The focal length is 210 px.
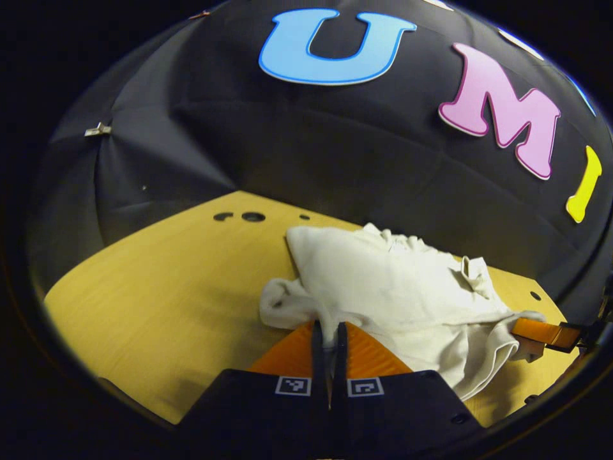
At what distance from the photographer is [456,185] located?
336mm

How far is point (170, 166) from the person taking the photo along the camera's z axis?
1.599 ft

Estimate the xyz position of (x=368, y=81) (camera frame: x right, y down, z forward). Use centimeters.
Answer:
(9.9, -31.3, 26.8)

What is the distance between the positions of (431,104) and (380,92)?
9.8cm

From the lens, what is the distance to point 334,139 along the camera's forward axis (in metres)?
0.375

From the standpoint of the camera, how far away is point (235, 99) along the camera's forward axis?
1.197 feet

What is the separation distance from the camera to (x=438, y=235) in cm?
43.9

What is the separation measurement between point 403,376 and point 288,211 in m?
0.475

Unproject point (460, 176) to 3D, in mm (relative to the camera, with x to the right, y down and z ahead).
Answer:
(310, -131, 319)

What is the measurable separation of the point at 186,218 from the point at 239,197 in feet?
0.617

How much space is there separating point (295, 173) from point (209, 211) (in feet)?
0.742

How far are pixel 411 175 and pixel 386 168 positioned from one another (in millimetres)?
55

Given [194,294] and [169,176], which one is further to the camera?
[169,176]

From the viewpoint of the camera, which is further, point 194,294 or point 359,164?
point 359,164

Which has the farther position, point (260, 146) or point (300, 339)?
point (260, 146)

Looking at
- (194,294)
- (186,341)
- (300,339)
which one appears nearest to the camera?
(300,339)

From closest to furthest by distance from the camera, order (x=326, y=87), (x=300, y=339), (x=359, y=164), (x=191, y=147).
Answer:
(x=300, y=339) → (x=326, y=87) → (x=359, y=164) → (x=191, y=147)

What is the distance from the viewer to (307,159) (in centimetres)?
43.1

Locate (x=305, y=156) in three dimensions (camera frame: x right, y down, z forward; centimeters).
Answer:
(-0.6, -18.4, 42.7)

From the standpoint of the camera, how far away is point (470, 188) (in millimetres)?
323

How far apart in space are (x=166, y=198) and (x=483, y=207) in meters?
0.868

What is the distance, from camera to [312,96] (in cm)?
32.1

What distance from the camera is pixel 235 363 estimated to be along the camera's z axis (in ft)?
0.504
